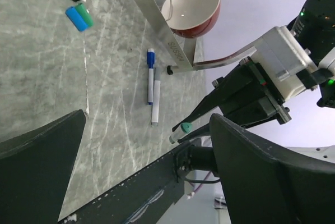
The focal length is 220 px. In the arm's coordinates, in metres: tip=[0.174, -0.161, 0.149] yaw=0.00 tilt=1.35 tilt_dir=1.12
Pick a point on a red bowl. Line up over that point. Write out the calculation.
Red bowl: at (192, 9)
Spot straight below the gripper: (20, 120)
Error right in the picture ≈ 0.271 m
Error up in the picture ≈ 0.240 m
Picture right, in the arm's axes = (cos(yaw), sin(yaw)) = (cos(0.00), sin(0.00)) = (1.000, 0.000)
Picture up, in the arm's axes = (-sin(yaw), cos(yaw)) = (0.000, 1.000)
Move = error right × picture right + error up × picture up = 0.271 × (1.000, 0.000) + 0.240 × (0.000, 1.000) = (0.271, 0.240) m
Target = tip + move = (0.174, -0.161) + (0.271, 0.240) = (0.445, 0.079) m
Length of the move = √(0.271² + 0.240²) = 0.362 m
Lined up before the move (within 0.02 m)? 0.362 ≥ 0.02, so no
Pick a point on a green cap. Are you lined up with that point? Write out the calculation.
Green cap: at (87, 13)
Spot straight below the gripper: (20, 120)
Error right in the picture ≈ 0.059 m
Error up in the picture ≈ 0.140 m
Picture right, in the arm's axes = (cos(yaw), sin(yaw)) = (cos(0.00), sin(0.00)) = (1.000, 0.000)
Picture up, in the arm's axes = (-sin(yaw), cos(yaw)) = (0.000, 1.000)
Move = error right × picture right + error up × picture up = 0.059 × (1.000, 0.000) + 0.140 × (0.000, 1.000) = (0.059, 0.140) m
Target = tip + move = (0.174, -0.161) + (0.059, 0.140) = (0.233, -0.021) m
Length of the move = √(0.059² + 0.140²) = 0.152 m
Lined up (within 0.02 m)? 0.152 ≥ 0.02, so no
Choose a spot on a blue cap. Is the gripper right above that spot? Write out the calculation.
Blue cap: at (76, 17)
Spot straight below the gripper: (20, 120)
Error right in the picture ≈ 0.046 m
Error up in the picture ≈ 0.129 m
Picture right, in the arm's axes = (cos(yaw), sin(yaw)) = (cos(0.00), sin(0.00)) = (1.000, 0.000)
Picture up, in the arm's axes = (-sin(yaw), cos(yaw)) = (0.000, 1.000)
Move = error right × picture right + error up × picture up = 0.046 × (1.000, 0.000) + 0.129 × (0.000, 1.000) = (0.046, 0.129) m
Target = tip + move = (0.174, -0.161) + (0.046, 0.129) = (0.220, -0.032) m
Length of the move = √(0.046² + 0.129²) = 0.137 m
Lined up (within 0.02 m)? 0.137 ≥ 0.02, so no
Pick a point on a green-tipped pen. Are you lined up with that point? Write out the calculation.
Green-tipped pen: at (185, 128)
Spot straight below the gripper: (20, 120)
Error right in the picture ≈ 0.096 m
Error up in the picture ≈ -0.005 m
Picture right, in the arm's axes = (cos(yaw), sin(yaw)) = (cos(0.00), sin(0.00)) = (1.000, 0.000)
Picture up, in the arm's axes = (-sin(yaw), cos(yaw)) = (0.000, 1.000)
Move = error right × picture right + error up × picture up = 0.096 × (1.000, 0.000) + (-0.005) × (0.000, 1.000) = (0.096, -0.005) m
Target = tip + move = (0.174, -0.161) + (0.096, -0.005) = (0.270, -0.166) m
Length of the move = √(0.096² + (-0.005)²) = 0.096 m
Lined up (within 0.02 m)? 0.096 ≥ 0.02, so no
